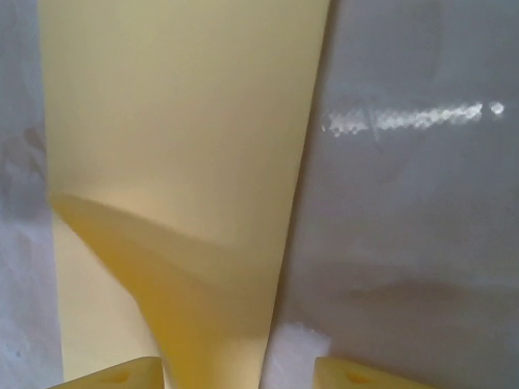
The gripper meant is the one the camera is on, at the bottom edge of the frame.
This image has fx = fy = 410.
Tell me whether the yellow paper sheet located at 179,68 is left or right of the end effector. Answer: Left.
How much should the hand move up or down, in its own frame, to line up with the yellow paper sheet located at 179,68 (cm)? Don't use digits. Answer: Six centimetres up.
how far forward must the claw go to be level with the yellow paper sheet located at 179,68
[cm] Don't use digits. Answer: Four centimetres.
